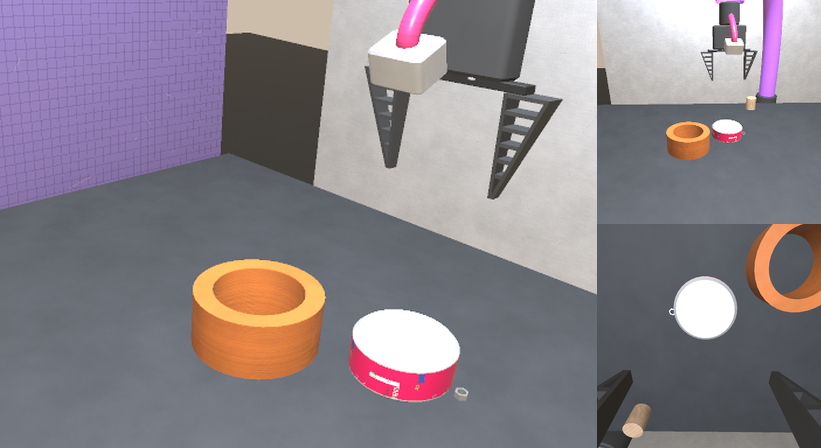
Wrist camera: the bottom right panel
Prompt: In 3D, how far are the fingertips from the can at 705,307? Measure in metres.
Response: Approximately 0.128 metres.

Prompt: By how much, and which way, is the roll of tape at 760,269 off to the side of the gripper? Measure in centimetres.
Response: 6.5 centimetres right to line up with the roll of tape at 760,269.

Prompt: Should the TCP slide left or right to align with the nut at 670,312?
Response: Going by the photo, left.

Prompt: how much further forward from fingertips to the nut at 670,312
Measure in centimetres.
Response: About 16.1 centimetres.

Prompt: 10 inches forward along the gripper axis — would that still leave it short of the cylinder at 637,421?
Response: nope

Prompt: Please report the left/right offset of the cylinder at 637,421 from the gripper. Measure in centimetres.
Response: 11.9 centimetres left or so.

